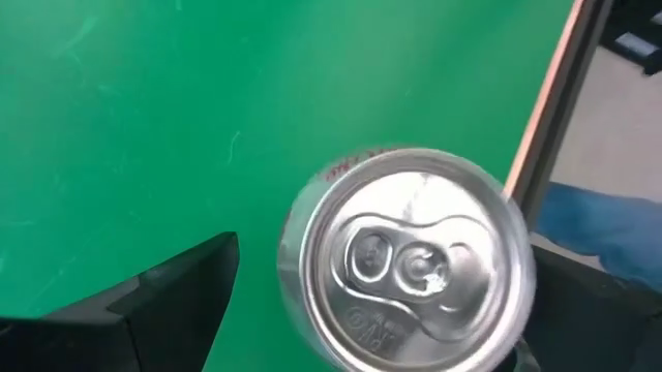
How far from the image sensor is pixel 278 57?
210 millimetres

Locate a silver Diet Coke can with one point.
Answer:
[410,258]

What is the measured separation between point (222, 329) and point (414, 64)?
203mm

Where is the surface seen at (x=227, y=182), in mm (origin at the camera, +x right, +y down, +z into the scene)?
(-64, -4, 200)

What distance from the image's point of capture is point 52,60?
0.640 ft

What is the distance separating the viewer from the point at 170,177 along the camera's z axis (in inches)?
7.75

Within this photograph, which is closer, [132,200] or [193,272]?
[193,272]

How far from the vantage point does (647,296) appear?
0.066 m

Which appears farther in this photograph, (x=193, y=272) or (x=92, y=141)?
(x=92, y=141)

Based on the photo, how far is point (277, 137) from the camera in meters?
0.206

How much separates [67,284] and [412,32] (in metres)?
0.259

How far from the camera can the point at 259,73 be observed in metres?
0.208

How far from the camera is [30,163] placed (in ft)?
0.621

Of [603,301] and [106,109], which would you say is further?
[106,109]

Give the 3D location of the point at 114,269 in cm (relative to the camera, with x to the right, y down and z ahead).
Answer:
(-12.5, 4.5, 18.9)

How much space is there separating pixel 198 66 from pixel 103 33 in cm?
5.9

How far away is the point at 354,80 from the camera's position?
21.5cm

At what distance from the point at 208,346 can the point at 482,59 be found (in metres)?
0.233
